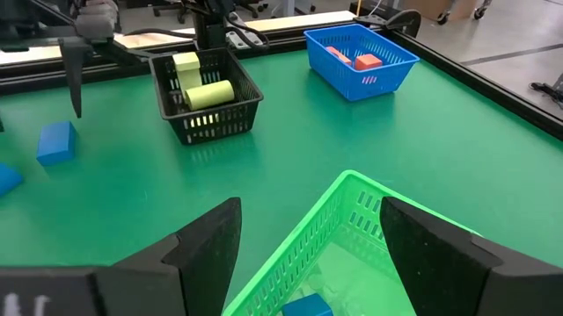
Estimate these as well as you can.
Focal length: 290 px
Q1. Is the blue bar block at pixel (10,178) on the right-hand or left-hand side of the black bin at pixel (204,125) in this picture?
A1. left

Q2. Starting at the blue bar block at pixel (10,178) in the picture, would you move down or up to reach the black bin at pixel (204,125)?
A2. up

